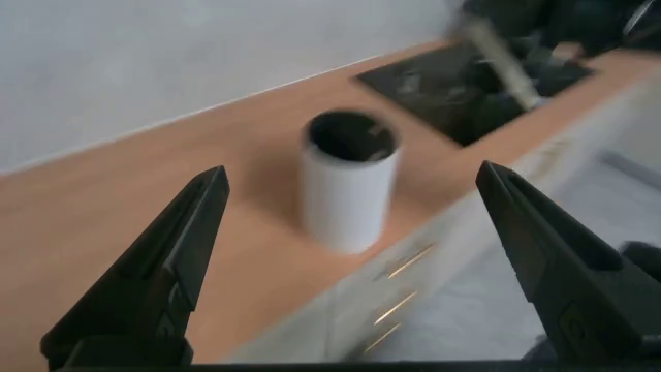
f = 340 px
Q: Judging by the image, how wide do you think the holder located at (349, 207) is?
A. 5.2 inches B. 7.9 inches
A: A. 5.2 inches
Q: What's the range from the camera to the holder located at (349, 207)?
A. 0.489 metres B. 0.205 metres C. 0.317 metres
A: A. 0.489 metres
